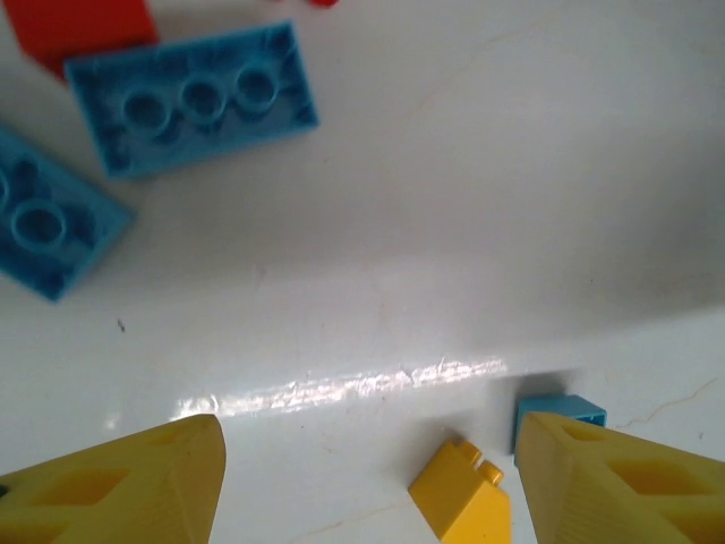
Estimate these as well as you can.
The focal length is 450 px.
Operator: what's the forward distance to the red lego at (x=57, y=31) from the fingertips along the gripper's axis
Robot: ~5.5 centimeters.
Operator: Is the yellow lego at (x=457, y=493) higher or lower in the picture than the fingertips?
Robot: Lower.
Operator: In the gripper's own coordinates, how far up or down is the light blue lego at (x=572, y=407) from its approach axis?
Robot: Down 6.7 centimeters.
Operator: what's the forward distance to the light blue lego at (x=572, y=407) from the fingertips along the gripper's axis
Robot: ~8.2 centimeters.
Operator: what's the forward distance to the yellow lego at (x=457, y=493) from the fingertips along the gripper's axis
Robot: ~4.9 centimeters.
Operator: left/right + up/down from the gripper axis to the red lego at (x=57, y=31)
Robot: Left 7.8 centimeters; up 7.8 centimeters.
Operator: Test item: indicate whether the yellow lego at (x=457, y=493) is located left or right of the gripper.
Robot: Right.
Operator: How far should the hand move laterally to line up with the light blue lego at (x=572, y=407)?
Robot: Right 9.0 centimeters.
